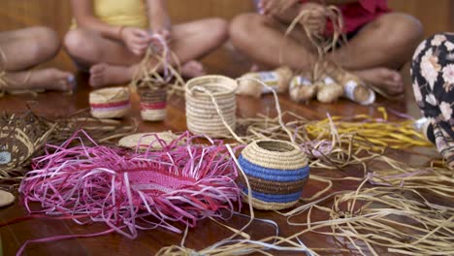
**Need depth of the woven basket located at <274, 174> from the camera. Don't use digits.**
One hundred fifty centimetres

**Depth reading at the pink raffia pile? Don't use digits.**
One hundred fifty-one centimetres

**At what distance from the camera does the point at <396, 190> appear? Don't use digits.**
One hundred sixty centimetres

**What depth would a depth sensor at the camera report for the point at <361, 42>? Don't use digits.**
Two hundred twenty-two centimetres

